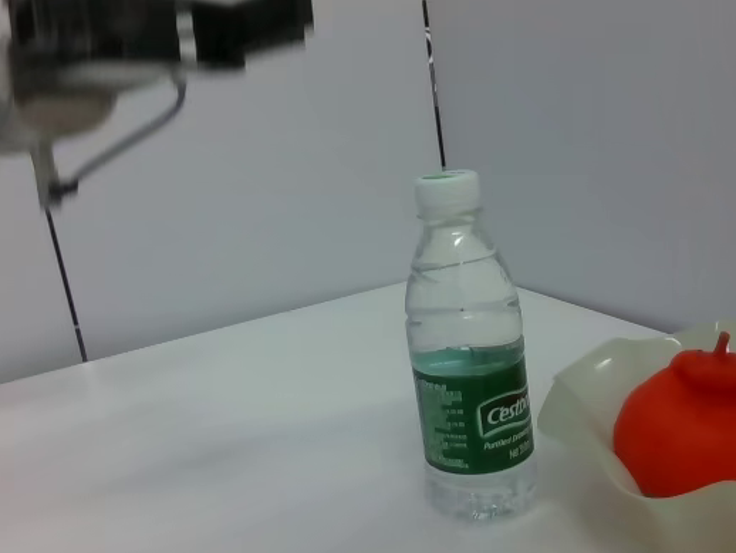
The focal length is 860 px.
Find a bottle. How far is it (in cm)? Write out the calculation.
Position in the image: (472, 360)
Edges: (445, 171), (488, 518)
Apparent size = √((488 − 445)² + (518 − 171)²) = 350 px
Actual size ≈ 17.8 cm
Depth = focal length × actual size ÷ apparent size = 860 × 17.8 ÷ 350 = 43.7 cm
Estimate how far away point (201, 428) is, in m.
0.616
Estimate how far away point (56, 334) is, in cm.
83.0
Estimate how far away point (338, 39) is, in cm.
86.5
